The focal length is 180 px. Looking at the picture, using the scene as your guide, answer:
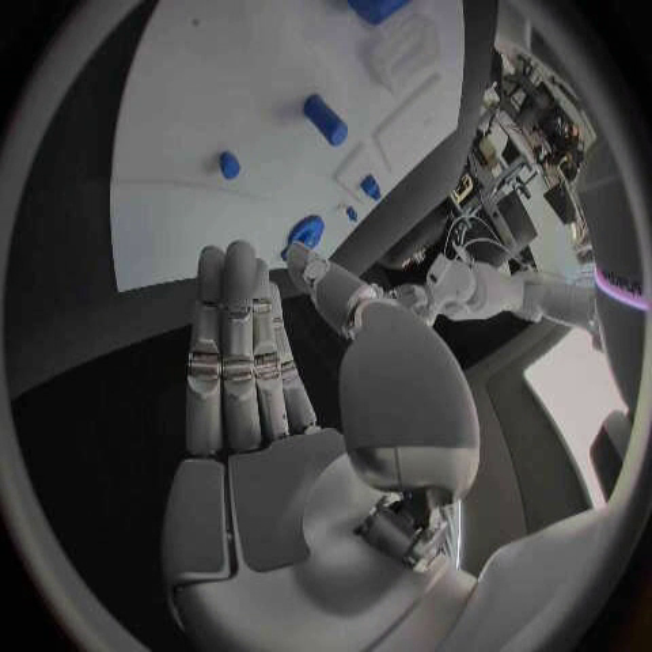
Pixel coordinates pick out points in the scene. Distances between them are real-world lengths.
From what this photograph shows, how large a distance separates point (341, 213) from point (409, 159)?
147 millimetres

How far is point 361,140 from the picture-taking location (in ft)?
0.550

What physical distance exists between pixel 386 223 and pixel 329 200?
30.2 cm

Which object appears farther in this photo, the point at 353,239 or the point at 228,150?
the point at 353,239

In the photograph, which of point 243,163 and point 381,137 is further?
point 381,137

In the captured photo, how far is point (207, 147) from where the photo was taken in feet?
0.299

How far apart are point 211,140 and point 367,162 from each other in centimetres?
19.6

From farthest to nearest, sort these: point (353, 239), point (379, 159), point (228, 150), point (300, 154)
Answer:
point (353, 239)
point (379, 159)
point (300, 154)
point (228, 150)

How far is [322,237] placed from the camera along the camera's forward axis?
1.046 feet

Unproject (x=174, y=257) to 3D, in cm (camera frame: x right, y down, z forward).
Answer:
(-15.1, -5.6, 14.5)

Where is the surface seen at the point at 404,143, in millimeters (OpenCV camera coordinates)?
(120, -213, 198)

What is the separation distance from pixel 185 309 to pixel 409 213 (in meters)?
0.617

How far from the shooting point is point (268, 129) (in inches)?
4.31

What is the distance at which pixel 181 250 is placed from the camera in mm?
146

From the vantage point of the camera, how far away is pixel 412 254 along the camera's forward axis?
151.3 centimetres

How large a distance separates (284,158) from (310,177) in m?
0.046

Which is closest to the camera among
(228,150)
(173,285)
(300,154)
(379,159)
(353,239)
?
(228,150)

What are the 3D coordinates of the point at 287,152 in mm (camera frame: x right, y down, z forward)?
(-32, -129, 138)

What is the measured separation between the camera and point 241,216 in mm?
169

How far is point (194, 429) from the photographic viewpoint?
0.217ft

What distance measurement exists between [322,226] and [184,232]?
0.191 meters

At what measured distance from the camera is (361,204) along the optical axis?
0.297 metres

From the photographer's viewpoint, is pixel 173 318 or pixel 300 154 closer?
pixel 300 154
